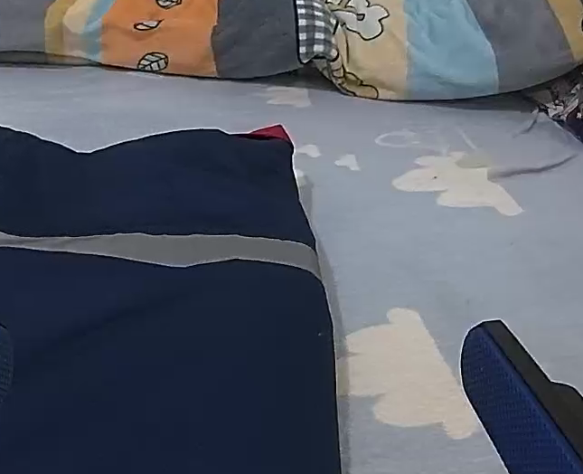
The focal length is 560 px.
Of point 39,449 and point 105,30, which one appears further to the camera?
point 105,30

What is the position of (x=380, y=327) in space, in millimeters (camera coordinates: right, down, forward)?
(55, 56, 341)

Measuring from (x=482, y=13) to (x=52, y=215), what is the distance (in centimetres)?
68.2

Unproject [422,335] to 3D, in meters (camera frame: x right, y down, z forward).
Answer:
(0.081, 0.062, 0.336)

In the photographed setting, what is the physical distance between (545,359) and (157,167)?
0.29 m

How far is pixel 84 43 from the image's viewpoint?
73.1cm

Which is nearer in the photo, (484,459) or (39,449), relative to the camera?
(39,449)

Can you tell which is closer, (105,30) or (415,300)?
(415,300)

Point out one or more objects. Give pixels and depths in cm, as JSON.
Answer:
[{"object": "rolled striped quilt", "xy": [157, 29], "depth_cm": 72.7}]

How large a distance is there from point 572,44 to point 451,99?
0.20 m

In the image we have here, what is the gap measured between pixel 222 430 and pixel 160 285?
0.10 meters

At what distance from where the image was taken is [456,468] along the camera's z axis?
0.825ft

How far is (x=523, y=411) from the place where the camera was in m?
0.09

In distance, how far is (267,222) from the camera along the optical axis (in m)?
0.35

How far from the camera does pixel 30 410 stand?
0.701 ft

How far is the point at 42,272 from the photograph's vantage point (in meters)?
0.28

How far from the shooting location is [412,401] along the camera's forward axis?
0.29 meters

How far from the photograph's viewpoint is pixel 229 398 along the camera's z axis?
236 millimetres
